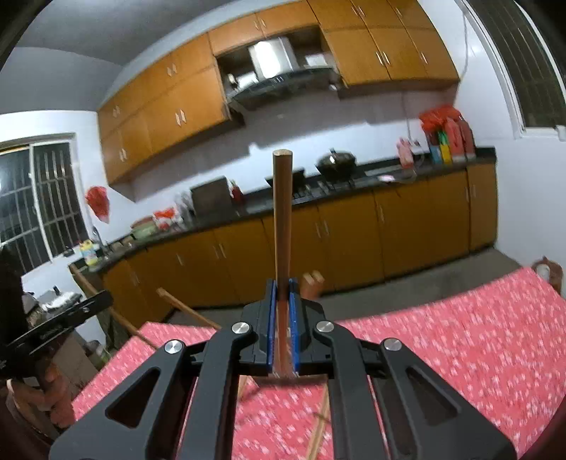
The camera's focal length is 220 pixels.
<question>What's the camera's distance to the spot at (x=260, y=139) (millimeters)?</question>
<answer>That's 1855 millimeters.</answer>
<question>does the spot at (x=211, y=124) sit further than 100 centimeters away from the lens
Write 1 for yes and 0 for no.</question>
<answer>1</answer>
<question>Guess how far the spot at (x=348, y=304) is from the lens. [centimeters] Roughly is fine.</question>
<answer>About 142 centimeters.</answer>
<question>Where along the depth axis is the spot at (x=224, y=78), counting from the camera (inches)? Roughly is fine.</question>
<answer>About 59 inches.</answer>
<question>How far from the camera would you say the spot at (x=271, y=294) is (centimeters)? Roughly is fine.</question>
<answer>10 centimeters or so.</answer>
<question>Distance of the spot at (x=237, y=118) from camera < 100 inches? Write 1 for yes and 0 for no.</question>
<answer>1</answer>
